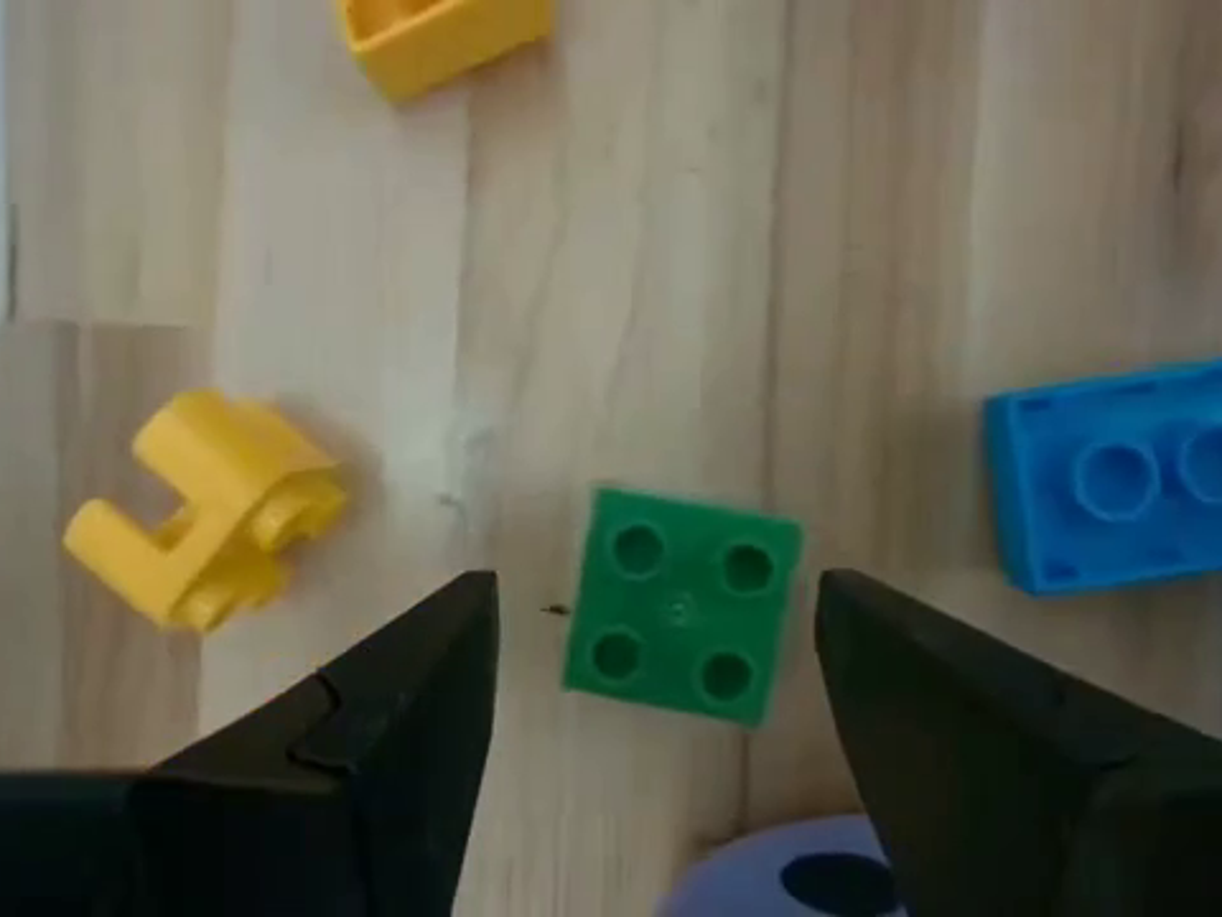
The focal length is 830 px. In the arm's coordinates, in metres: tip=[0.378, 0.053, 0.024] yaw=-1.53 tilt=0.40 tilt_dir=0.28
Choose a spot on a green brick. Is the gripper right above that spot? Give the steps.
Green brick: pixel (683, 604)
Going straight down, the gripper lands at: (673, 595)
Offset right in the picture ≈ 0.002 m
Offset up in the picture ≈ -0.001 m
Picture right, in the arm's axes = (cos(yaw), sin(yaw)) = (cos(-1.53), sin(-1.53)) = (0.041, -0.999)
Picture up, in the arm's axes = (-sin(yaw), cos(yaw)) = (0.999, 0.041)
Move = offset right * picture right + offset up * picture up = 0.002 * (0.041, -0.999) + (-0.001) * (0.999, 0.041) = (-0.001, -0.002) m
Goal = tip + move = (0.378, 0.053) + (-0.001, -0.002) = (0.377, 0.051) m
Length of the move = sqrt((-0.001)^2 + (-0.002)^2) = 0.002 m
Lined up (within 0.02 m)? 0.002 < 0.02, so yes
